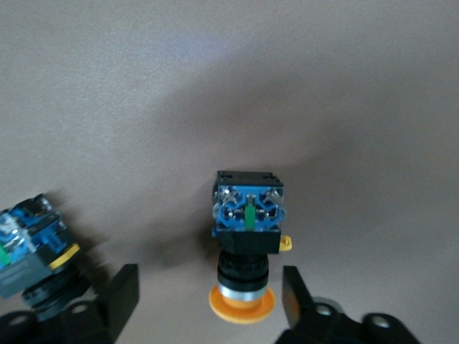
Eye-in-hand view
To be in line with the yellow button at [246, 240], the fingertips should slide 1.8 cm to the right.
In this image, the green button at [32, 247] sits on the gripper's left.
